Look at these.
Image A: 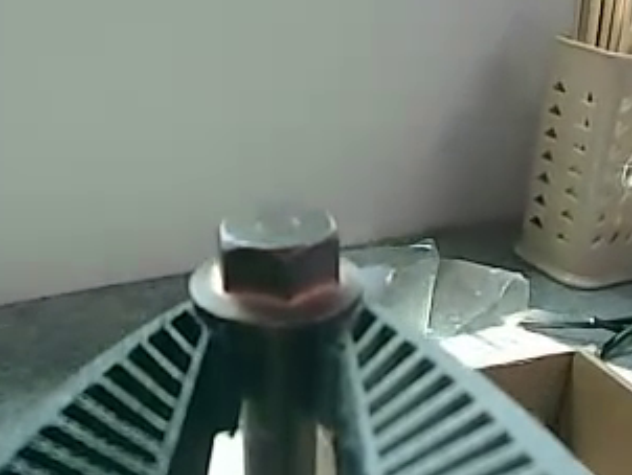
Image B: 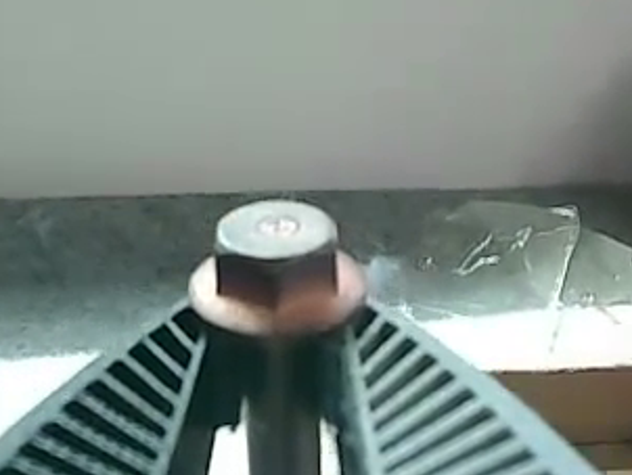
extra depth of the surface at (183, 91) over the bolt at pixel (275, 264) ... 387 mm
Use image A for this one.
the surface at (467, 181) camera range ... 697 mm
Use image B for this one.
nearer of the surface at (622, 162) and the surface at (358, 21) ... the surface at (358, 21)
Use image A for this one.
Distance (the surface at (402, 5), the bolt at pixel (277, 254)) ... 505 mm
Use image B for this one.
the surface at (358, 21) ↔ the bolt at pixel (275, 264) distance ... 423 mm
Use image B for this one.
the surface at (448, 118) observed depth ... 584 mm
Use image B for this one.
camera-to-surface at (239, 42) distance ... 498 mm
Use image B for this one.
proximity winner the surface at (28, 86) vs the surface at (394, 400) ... the surface at (394, 400)
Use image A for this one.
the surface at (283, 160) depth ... 596 mm
